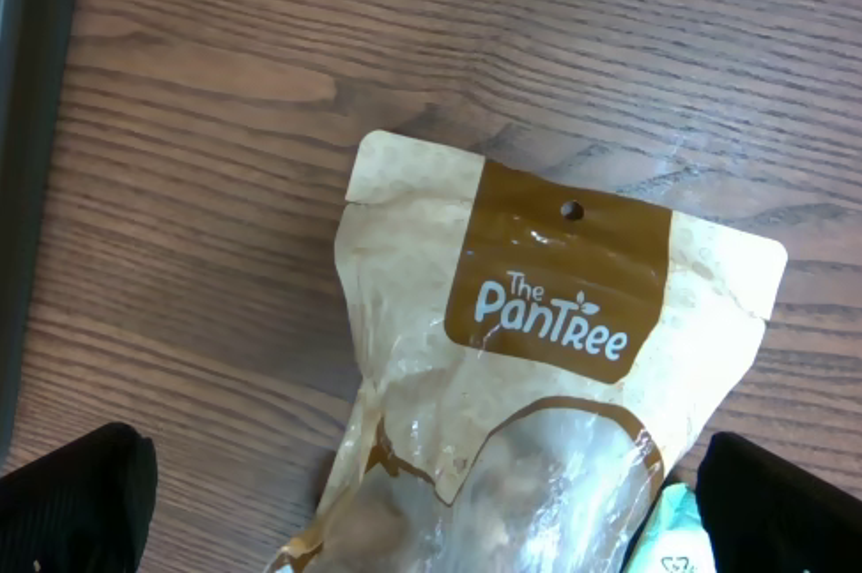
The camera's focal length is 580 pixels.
the brown PanTree pouch ahead of fingertips along the tool axis = 9 cm
the brown PanTree pouch sideways correction = 5 cm to the right
